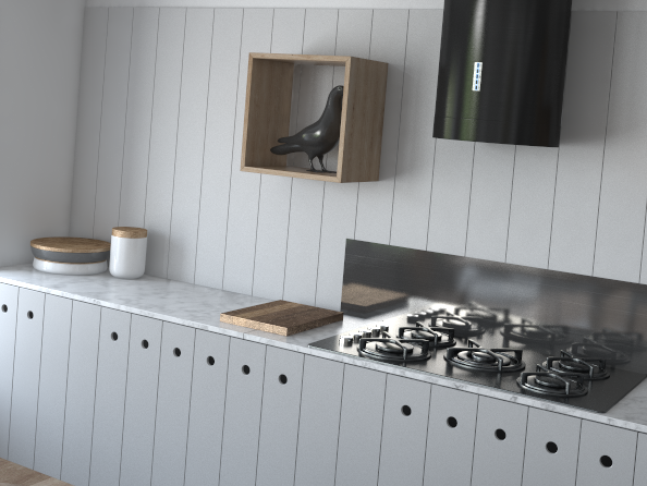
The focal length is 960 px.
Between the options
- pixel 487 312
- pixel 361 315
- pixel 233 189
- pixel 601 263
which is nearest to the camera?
pixel 601 263

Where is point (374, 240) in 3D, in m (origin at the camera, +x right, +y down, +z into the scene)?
(0.19, -0.01, 3.72)

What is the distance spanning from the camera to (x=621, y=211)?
324 cm

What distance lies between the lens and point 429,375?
3.02m

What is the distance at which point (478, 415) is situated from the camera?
2946 mm

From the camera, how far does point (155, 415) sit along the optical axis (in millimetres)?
3594

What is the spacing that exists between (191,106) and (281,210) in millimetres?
642

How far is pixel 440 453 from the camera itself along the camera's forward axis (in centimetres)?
302

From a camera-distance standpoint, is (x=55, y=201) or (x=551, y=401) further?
(x=55, y=201)

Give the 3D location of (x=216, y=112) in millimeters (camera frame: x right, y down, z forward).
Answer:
(-458, -554, 4058)

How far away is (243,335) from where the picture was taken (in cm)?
336

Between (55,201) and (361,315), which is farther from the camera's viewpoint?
(55,201)

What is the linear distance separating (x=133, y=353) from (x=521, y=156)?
5.23 ft

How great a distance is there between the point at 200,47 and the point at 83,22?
0.72 metres

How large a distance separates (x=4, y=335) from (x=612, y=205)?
8.03 ft

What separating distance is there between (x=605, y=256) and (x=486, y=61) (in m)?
0.80

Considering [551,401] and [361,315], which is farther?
[361,315]

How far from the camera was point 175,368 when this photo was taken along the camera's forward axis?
11.6 feet

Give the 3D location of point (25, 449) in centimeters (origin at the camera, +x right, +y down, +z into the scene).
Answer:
(-121, 84, 396)

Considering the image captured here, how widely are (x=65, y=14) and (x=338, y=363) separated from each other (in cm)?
220

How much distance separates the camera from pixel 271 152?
3744 millimetres

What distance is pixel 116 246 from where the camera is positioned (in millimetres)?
4135

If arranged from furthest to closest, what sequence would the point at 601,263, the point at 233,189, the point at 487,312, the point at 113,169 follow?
1. the point at 113,169
2. the point at 233,189
3. the point at 487,312
4. the point at 601,263
